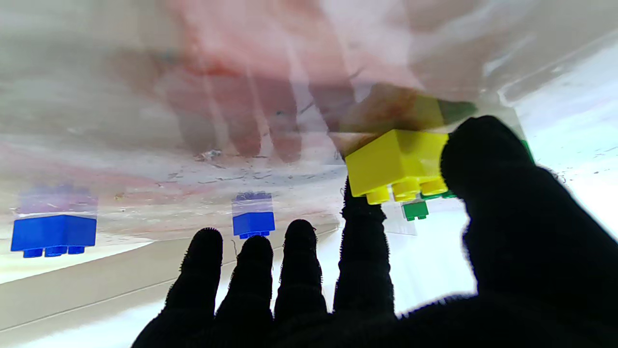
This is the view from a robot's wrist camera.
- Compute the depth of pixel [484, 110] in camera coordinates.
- 0.094 meters
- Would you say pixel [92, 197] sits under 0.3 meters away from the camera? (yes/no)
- yes
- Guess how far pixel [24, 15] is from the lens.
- 0.040 meters
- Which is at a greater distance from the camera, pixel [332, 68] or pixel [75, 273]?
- pixel [75, 273]
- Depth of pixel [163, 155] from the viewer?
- 0.096 meters
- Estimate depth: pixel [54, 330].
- 0.350 meters
